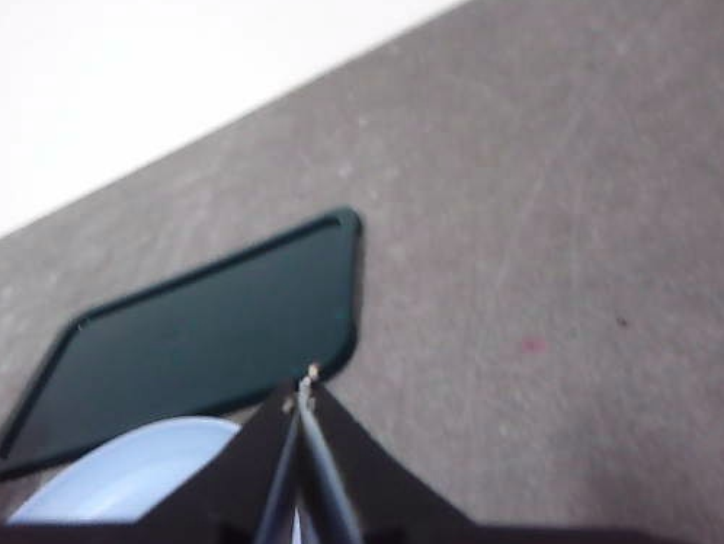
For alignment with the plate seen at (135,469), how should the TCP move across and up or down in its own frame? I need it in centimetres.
Move 8.8 cm left and 15.2 cm down.
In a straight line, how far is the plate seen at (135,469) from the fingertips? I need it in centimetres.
Estimated at 25.3 cm.
